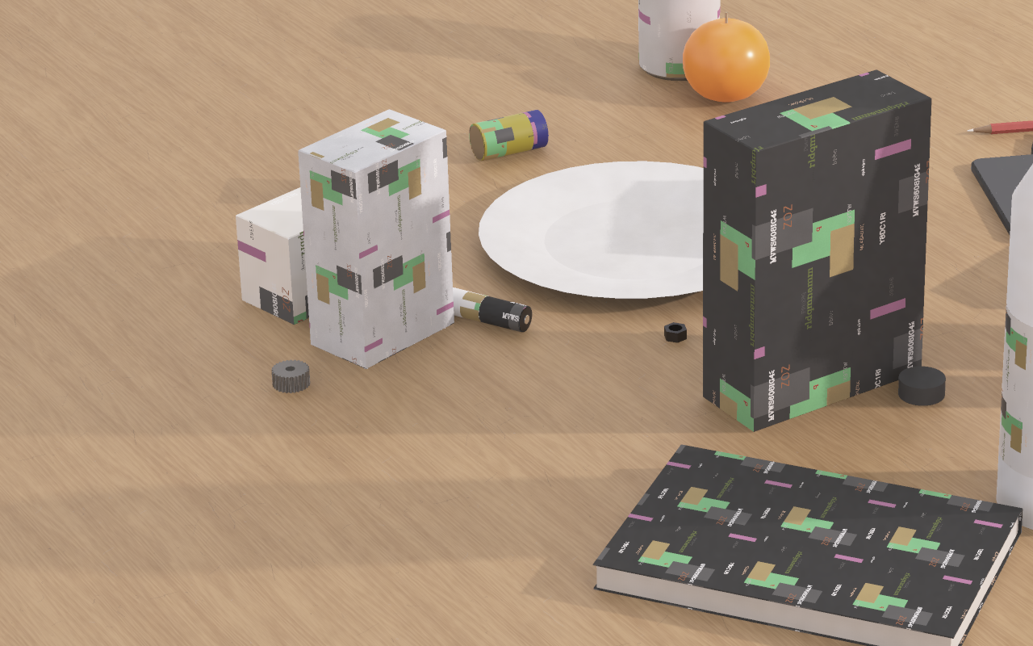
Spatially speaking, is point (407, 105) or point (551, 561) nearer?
point (551, 561)

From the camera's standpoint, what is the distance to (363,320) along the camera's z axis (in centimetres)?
236.6

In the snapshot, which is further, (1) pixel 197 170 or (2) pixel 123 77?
(2) pixel 123 77

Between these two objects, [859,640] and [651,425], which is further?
[651,425]

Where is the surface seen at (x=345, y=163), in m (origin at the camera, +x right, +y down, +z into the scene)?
(-0.127, -0.118, 2.321)

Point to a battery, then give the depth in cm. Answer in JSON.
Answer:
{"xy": [508, 135], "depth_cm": 269.9}

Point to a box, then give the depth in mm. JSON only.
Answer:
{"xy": [377, 237], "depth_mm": 2349}

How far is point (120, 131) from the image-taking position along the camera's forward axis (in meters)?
2.786

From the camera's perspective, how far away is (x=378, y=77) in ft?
9.432

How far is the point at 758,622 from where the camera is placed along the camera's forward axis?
6.778 feet

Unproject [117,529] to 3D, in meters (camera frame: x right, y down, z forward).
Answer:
(-0.279, 0.144, 2.192)

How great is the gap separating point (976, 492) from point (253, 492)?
510mm

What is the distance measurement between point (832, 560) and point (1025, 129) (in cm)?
75.1

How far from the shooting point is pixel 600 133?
2754 mm

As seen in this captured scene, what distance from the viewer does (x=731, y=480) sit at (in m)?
2.189

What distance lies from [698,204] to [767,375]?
365mm

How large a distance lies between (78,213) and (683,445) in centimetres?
65.9

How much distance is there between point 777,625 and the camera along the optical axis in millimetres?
2062

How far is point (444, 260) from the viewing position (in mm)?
2415
